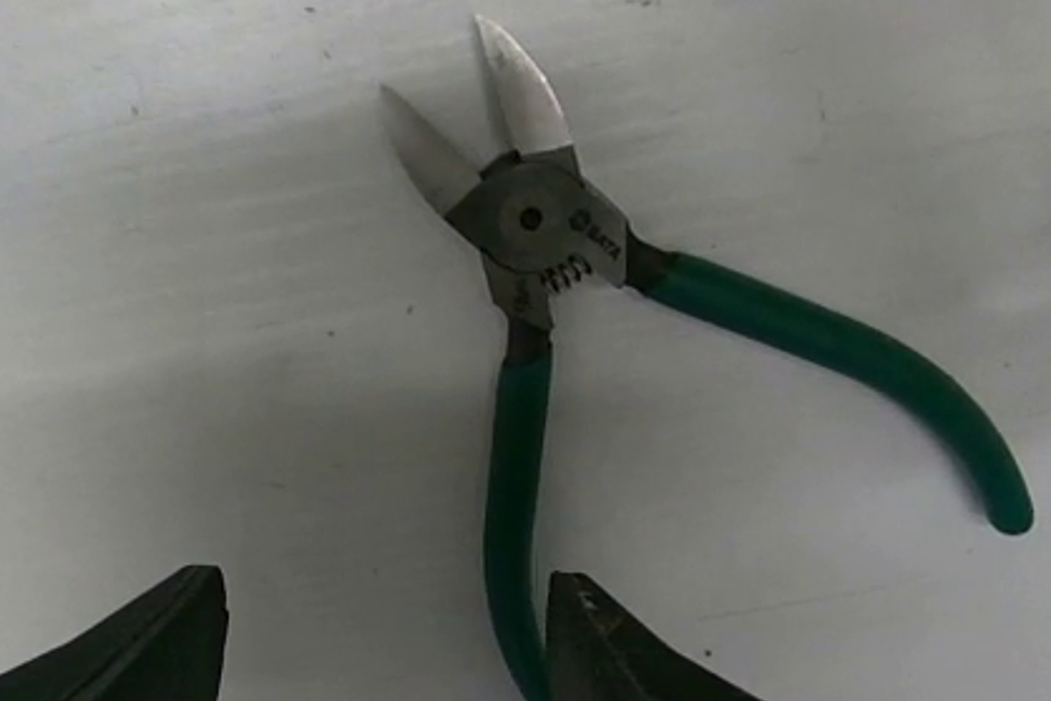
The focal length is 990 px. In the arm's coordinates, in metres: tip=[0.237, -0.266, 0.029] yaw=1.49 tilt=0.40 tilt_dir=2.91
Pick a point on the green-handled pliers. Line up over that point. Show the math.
Green-handled pliers: pixel (544, 232)
Where the gripper would land: (377, 531)
Offset right in the picture ~ 0.023 m
Offset up in the picture ~ 0.052 m
Picture right, in the arm's axes = (cos(yaw), sin(yaw)) = (cos(1.49), sin(1.49)) = (0.081, 0.997)
Picture up, in the arm's axes = (-sin(yaw), cos(yaw)) = (-0.997, 0.081)
Move = offset right * picture right + offset up * picture up = 0.023 * (0.081, 0.997) + 0.052 * (-0.997, 0.081) = (-0.050, 0.027) m
New position = tip + move = (0.237, -0.266) + (-0.050, 0.027) = (0.187, -0.239) m
Distance to move = sqrt((-0.050)**2 + 0.027**2) = 0.057 m
Lined up before the move (within 0.02 m)? 0.057 >= 0.02, so no
